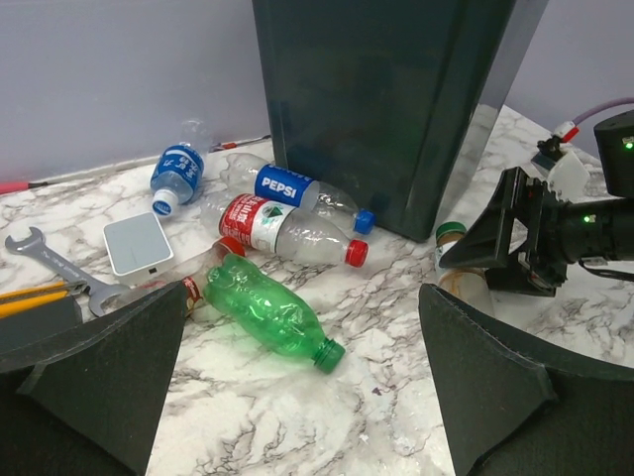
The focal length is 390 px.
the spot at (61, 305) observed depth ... 41cm
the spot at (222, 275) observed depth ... 39cm
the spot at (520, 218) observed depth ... 38cm
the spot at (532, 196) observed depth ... 38cm
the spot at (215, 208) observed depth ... 50cm
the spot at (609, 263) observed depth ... 51cm
